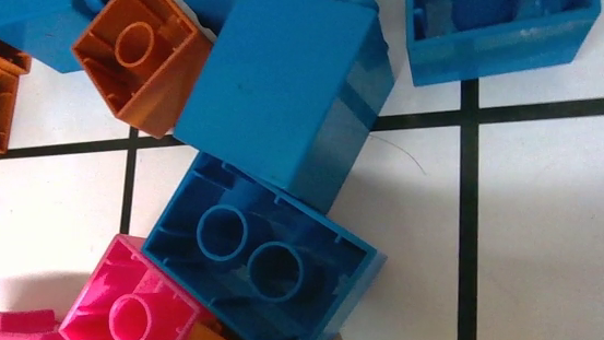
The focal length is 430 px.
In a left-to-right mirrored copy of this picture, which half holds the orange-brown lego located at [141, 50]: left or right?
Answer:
Right
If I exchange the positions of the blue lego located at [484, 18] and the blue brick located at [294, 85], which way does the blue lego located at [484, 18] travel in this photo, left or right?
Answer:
Left
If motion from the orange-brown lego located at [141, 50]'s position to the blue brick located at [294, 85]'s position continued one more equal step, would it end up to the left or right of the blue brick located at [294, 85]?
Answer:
Right
